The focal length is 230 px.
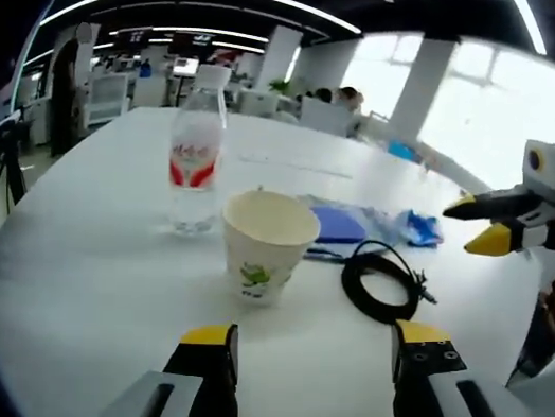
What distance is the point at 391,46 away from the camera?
2.72 m

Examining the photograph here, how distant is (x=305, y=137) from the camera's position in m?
0.85

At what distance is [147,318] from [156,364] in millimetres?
40

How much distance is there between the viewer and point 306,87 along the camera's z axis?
5080mm

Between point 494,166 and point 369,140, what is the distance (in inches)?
55.52

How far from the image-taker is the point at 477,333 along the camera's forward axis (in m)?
0.18

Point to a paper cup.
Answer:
(265, 243)

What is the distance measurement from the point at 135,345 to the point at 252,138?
0.60 metres

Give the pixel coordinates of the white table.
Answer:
[95,276]

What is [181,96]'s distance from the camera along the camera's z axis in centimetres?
303.7

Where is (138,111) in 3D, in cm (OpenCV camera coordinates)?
(-57.4, -39.7, 72.3)

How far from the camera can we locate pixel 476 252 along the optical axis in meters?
0.14

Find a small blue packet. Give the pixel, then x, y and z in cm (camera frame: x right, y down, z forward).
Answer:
(415, 225), at (27.5, 2.9, 38.8)

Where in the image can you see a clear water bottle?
[195, 166]

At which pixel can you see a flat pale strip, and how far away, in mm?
[296, 166], 522 mm

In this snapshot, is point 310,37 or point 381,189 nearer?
point 381,189

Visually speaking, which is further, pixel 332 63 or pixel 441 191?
pixel 332 63

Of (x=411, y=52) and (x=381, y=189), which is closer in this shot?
(x=381, y=189)

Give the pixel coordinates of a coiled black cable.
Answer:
(378, 278)

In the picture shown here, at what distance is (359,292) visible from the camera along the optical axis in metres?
0.21

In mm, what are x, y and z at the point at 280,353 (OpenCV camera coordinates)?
(-1, 112, 149)

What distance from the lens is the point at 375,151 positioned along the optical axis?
44.16 inches

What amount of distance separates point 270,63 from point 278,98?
101.80 inches
